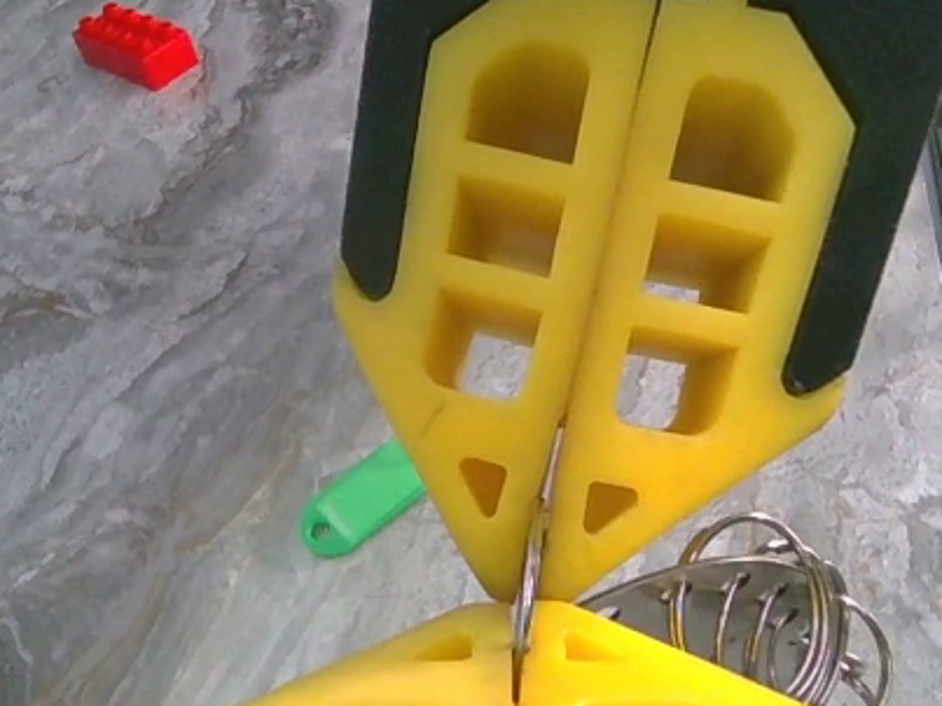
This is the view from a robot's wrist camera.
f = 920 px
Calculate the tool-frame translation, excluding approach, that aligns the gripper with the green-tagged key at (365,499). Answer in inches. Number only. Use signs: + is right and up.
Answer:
-1.7, -4.1
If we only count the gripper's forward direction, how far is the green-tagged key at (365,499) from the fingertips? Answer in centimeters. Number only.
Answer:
16.3
